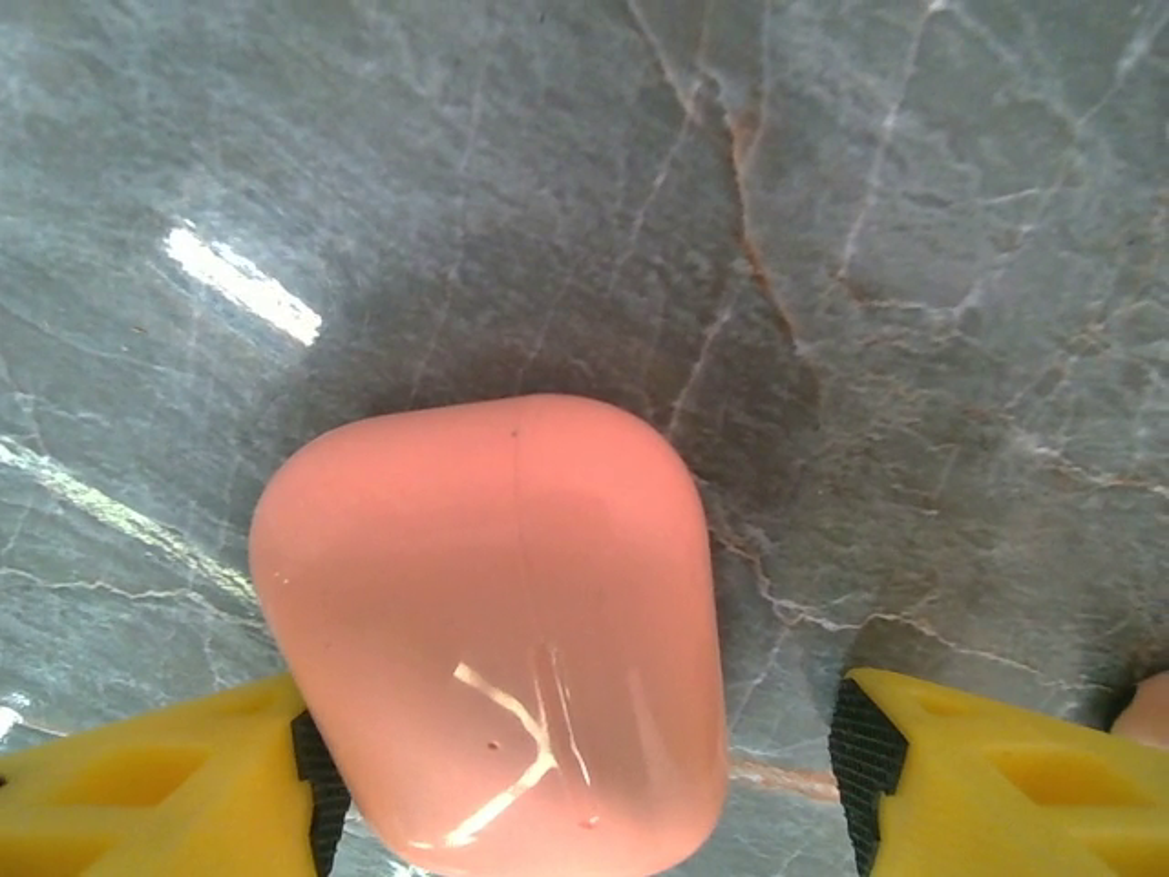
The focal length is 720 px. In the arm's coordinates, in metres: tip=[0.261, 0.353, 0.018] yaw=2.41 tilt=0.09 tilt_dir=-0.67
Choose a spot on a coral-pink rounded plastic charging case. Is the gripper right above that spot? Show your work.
Coral-pink rounded plastic charging case: pixel (494, 640)
Spot straight below the gripper: (594, 701)
Error right in the picture ≈ -0.008 m
Error up in the picture ≈ 0.027 m
Picture right, in the arm's axes = (cos(yaw), sin(yaw)) = (cos(2.41), sin(2.41)) = (-0.744, 0.668)
Picture up, in the arm's axes = (-sin(yaw), cos(yaw)) = (-0.668, -0.744)
Move = error right × picture right + error up × picture up = -0.008 × (-0.744, 0.668) + 0.027 × (-0.668, -0.744) = (-0.012, -0.025) m
Goal = tip + move = (0.261, 0.353) + (-0.012, -0.025) = (0.249, 0.328) m
Distance to move = √((-0.012)² + (-0.025)²) = 0.028 m
Lined up (within 0.02 m)? 0.028 ≥ 0.02, so no
